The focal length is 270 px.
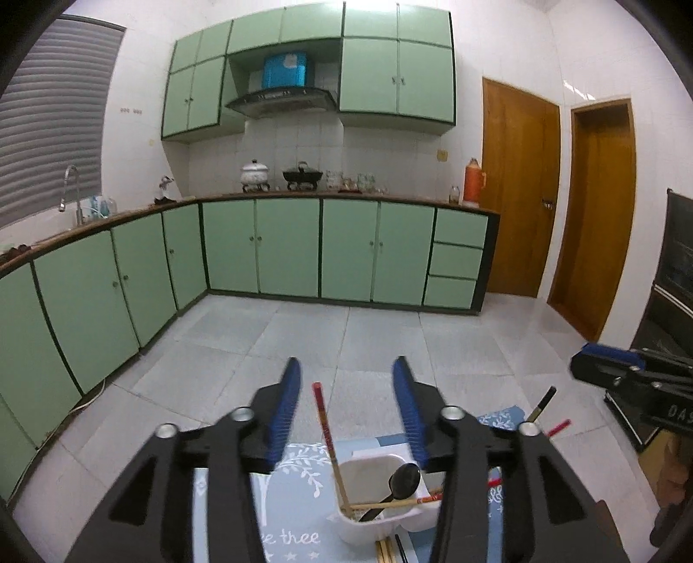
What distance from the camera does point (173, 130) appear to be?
1.54 metres

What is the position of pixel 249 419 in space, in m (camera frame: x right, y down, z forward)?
(-0.029, 0.038, 0.070)

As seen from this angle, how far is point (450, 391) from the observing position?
1146 mm

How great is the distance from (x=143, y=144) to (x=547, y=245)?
376.1 centimetres

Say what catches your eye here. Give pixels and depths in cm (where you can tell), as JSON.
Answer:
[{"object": "white utensil holder", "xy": [377, 526]}, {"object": "black spoon", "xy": [405, 477], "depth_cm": 19.8}, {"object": "red-tipped chopstick", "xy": [324, 427]}]

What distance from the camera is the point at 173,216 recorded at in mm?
1422

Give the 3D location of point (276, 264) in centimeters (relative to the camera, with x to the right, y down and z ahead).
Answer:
(-50.0, -21.4, 184.0)

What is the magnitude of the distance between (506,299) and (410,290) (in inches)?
43.58

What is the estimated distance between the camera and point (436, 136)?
5.968ft

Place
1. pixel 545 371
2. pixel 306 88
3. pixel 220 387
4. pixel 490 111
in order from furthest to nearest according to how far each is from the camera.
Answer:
pixel 490 111 → pixel 306 88 → pixel 545 371 → pixel 220 387

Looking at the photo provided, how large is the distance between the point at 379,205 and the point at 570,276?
211.8cm

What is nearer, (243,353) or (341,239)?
(243,353)

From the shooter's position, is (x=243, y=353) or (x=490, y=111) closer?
(x=243, y=353)

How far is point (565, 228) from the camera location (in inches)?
71.56

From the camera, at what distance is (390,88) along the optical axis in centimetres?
134.7

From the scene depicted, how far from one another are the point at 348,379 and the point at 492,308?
1468 millimetres

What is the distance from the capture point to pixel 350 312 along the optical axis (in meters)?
1.84

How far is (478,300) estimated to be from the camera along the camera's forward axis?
5.855ft
